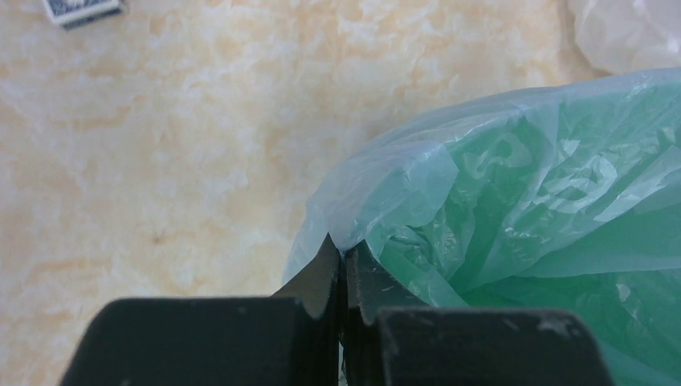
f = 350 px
measured depth of pixel (551, 245) = 8in
d(pixel (177, 133), pixel (306, 37)) = 7in
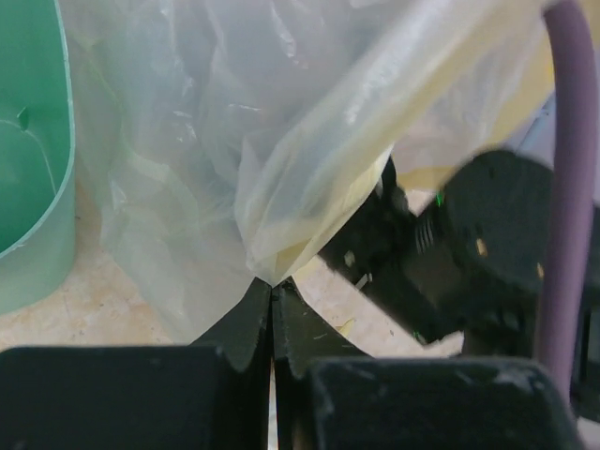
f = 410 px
measured depth of pixel (427, 249) = 7in
d(pixel (401, 297), pixel (478, 173)) = 3in
